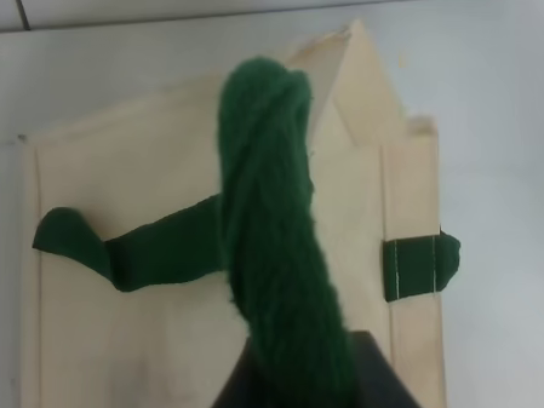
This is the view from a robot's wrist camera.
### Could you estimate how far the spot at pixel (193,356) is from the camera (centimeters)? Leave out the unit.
43.1

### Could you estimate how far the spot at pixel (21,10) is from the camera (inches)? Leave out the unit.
18.2

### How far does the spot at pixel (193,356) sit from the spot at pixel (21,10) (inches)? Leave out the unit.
9.4

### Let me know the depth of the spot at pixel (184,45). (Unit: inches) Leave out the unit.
19.6

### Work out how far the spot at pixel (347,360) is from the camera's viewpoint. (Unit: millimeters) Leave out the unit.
106

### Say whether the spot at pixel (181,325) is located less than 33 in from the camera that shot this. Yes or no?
yes

